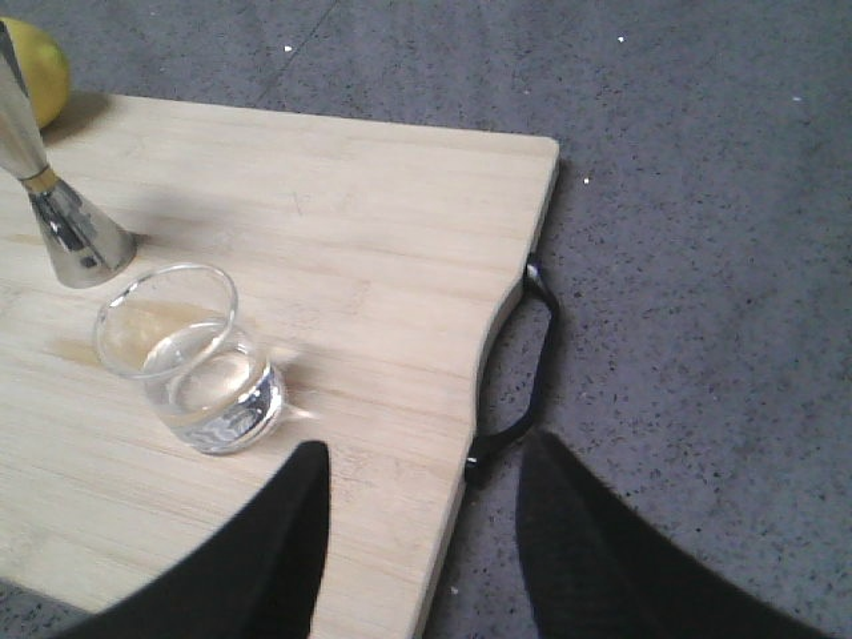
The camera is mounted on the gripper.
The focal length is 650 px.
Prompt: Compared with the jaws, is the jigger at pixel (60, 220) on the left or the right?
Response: left

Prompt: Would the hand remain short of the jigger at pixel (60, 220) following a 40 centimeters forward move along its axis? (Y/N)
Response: N.

